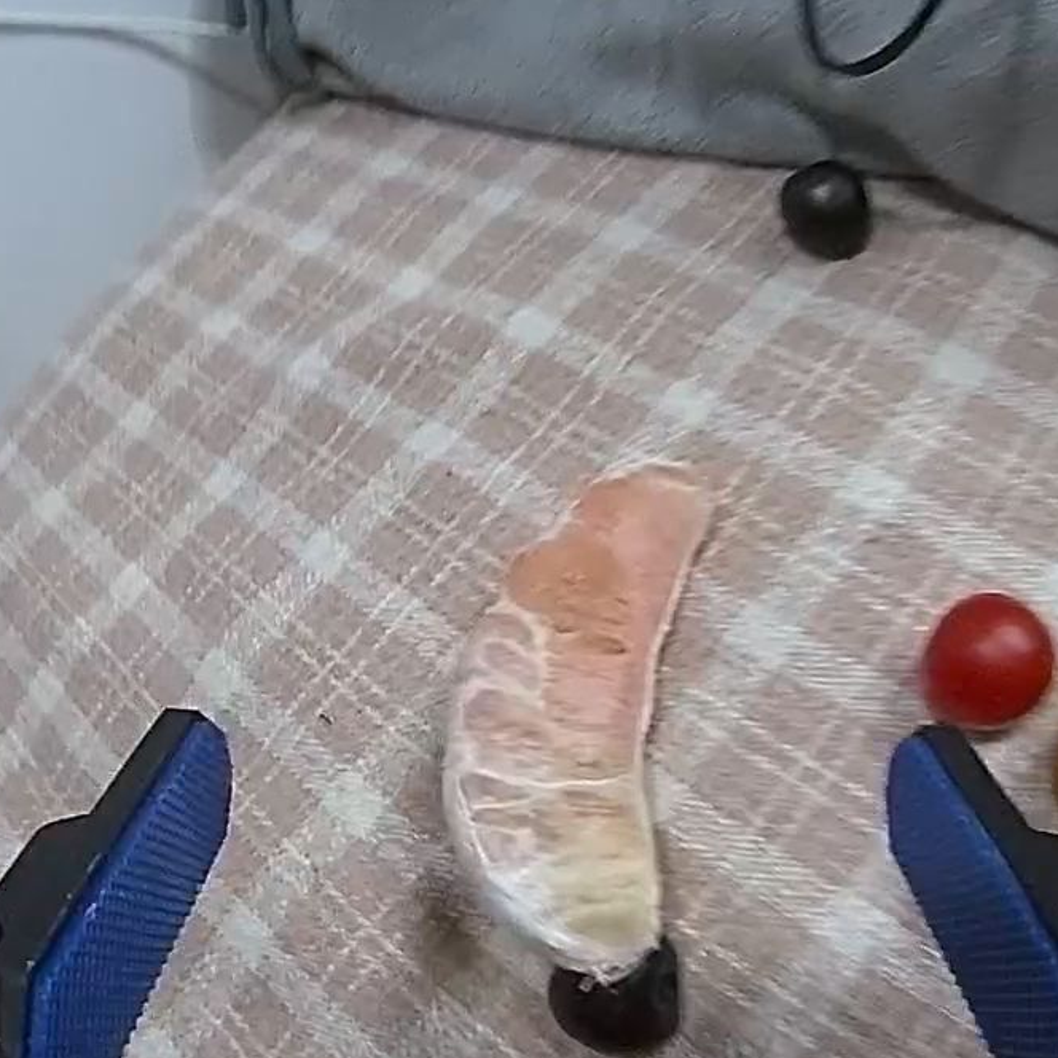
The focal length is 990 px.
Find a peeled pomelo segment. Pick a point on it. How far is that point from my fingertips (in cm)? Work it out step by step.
Where the fingertips would meet: pixel (557, 739), depth ≈ 12.9 cm
Peeled pomelo segment: pixel (576, 738), depth ≈ 17.3 cm
Forward = object depth − fingertip depth = 17.3 − 12.9 = 4.4 cm
Right of the fingertips ≈ 0.4 cm
Down from the fingertips ≈ 1.2 cm
Total distance = √(forward² + right² + down²) = √(4.4² + 0.4² + 1.2²) = 4.6 cm
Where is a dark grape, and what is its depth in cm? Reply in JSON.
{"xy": [615, 1001], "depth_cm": 14.7}
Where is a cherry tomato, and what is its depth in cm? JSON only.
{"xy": [990, 660], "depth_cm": 15.6}
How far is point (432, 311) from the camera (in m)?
0.263
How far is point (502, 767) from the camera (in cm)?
16.7
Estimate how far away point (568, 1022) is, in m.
0.153
